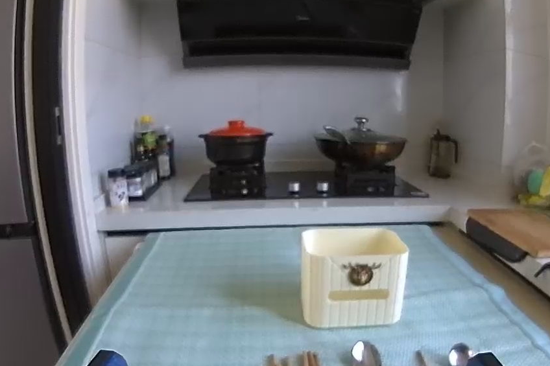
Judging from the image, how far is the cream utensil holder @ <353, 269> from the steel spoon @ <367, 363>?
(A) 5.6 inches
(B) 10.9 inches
A
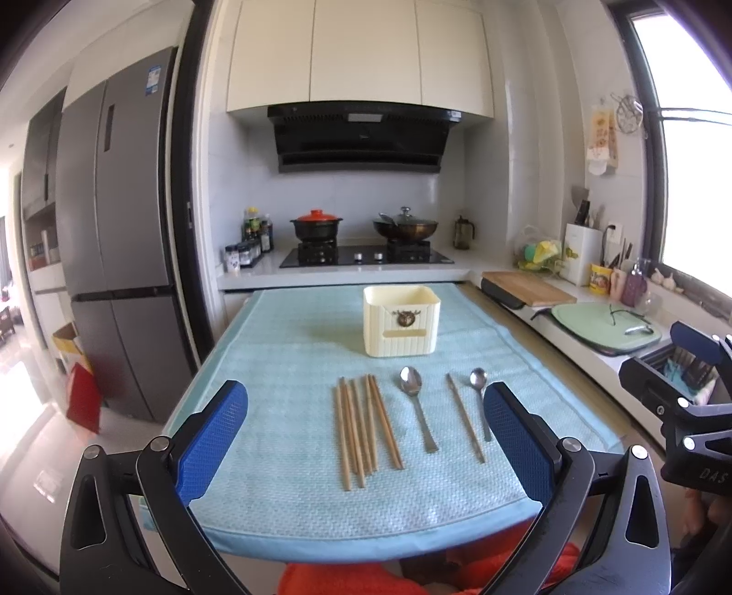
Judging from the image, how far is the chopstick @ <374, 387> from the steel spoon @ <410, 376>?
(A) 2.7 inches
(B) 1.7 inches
A
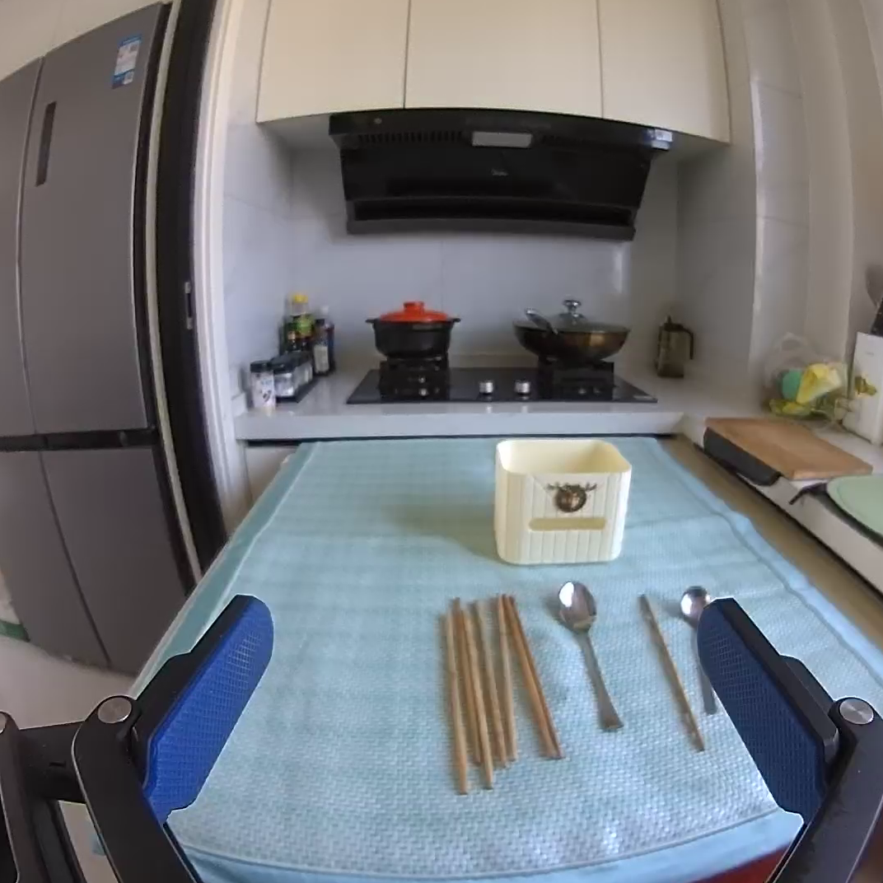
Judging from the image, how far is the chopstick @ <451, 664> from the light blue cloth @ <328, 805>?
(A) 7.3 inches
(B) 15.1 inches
A
